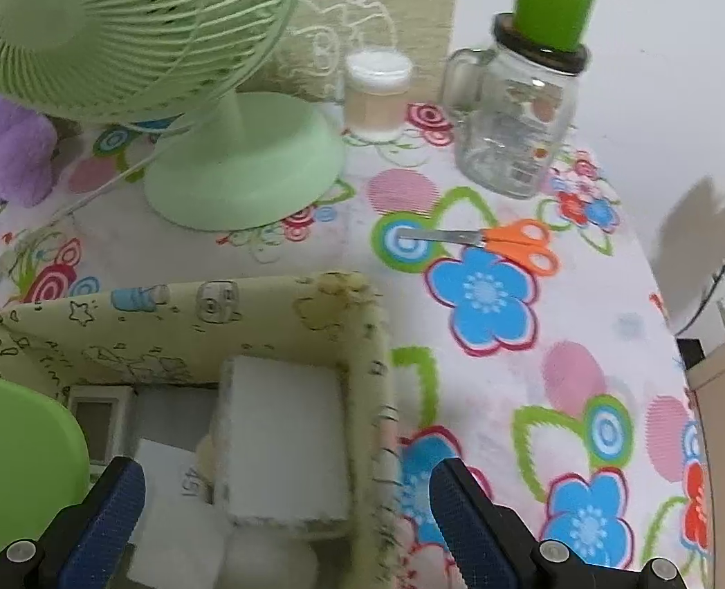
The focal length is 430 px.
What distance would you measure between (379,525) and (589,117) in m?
0.51

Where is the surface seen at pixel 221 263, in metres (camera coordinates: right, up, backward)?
(-0.101, 0.024, -0.294)

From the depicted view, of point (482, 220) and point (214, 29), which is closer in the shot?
point (214, 29)

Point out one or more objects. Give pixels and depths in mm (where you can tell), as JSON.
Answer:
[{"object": "fabric box", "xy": [371, 375], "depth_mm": 156}, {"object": "green cup", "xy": [552, 9]}, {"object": "green fan", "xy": [123, 2], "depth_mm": 121}, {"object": "white ball", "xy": [268, 576], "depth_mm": 159}, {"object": "flowered tablecloth", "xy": [531, 417], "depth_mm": 248}, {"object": "glass jar", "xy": [518, 113]}]

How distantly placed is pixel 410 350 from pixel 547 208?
0.631ft

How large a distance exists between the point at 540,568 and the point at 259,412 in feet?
0.44

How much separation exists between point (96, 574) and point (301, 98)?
1.429ft

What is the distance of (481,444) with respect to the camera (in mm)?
237

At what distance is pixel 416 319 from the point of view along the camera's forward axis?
0.914 feet

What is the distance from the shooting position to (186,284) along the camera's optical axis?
16.6cm

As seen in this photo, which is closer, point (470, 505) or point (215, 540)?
point (470, 505)

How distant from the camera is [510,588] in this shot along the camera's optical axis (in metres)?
0.06

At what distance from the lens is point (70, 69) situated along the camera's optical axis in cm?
14.5

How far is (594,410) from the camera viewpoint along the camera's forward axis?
0.25 metres

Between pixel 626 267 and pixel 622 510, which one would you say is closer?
pixel 622 510

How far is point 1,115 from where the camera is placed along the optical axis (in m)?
0.25

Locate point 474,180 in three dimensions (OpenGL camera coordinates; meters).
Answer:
(0.098, 0.099, -0.352)

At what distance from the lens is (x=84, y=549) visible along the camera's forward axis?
61mm
